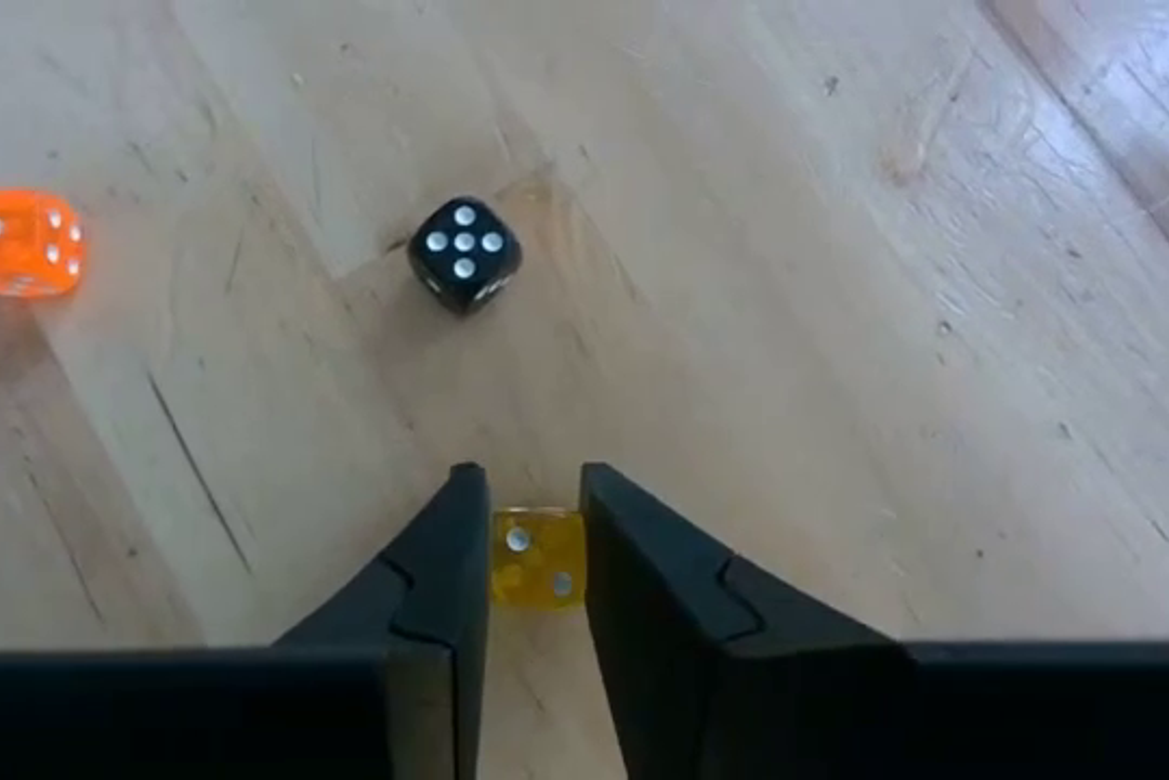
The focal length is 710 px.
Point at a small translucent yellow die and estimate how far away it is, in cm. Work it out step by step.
Position in the image: (540, 555)
Endpoints: (539, 508), (539, 609)
Size in the image = 609 - 508 = 101 px
Actual size ≈ 1.5 cm
Depth = focal length × actual size / size in the image = 710 × 1.5 / 101 = 10.5 cm
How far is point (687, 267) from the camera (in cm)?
12.2
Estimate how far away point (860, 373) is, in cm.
12.0
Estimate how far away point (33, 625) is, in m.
0.110
